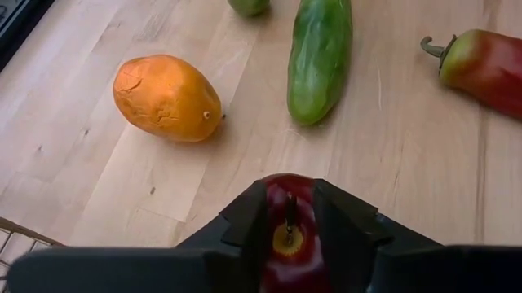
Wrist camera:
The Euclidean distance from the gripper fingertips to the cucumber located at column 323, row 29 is fourteen centimetres.
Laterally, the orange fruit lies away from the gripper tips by seven centimetres left.
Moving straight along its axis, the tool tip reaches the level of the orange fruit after eight centimetres.
